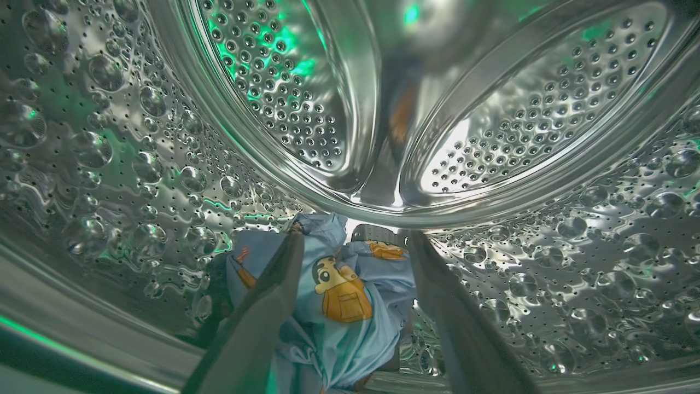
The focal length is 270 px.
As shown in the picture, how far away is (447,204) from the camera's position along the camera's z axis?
285 millimetres

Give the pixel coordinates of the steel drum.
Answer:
(109, 164)

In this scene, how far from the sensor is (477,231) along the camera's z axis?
0.848 feet
